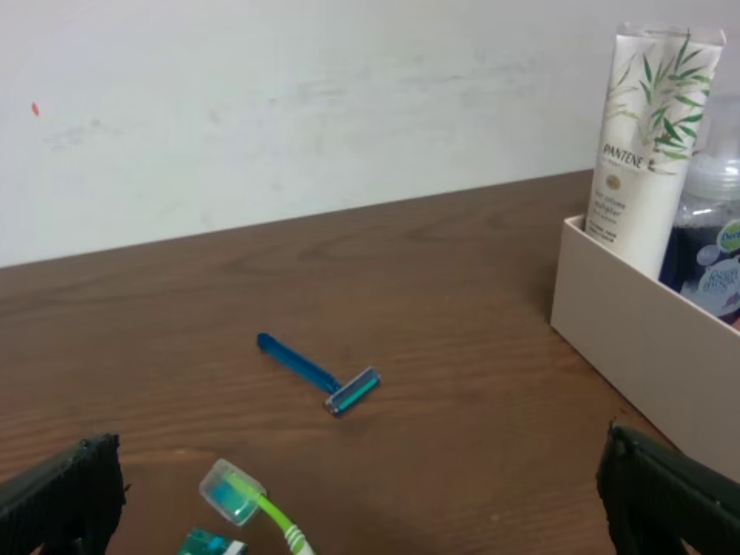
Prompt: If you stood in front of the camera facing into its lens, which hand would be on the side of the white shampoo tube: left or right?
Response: Left

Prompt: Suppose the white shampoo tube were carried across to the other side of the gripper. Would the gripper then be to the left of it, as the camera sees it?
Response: No

